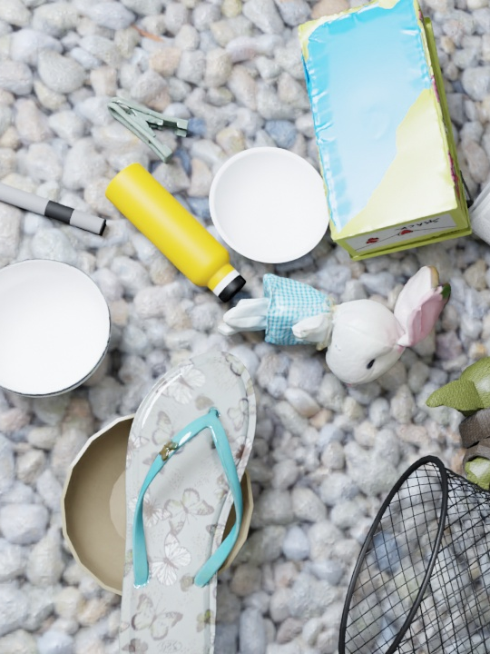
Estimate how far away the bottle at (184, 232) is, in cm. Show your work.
Edges: (116, 174), (237, 294)
Real size ≈ 15.2 cm
Size in pixels = √((237 - 116)² + (294 - 174)²) = 170 px
Focal length ≈ 830 px
Depth = focal length · real size / size in pixels = 830 · 15.2 / 170 = 74.2 cm
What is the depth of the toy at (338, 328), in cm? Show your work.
Edges: (219, 328), (440, 314)
Real size ≈ 19.7 cm
Size in pixels = √((440 - 219)² + (328 - 314)²) = 221 px
Depth = focal length · real size / size in pixels = 830 · 19.7 / 221 = 74.0 cm
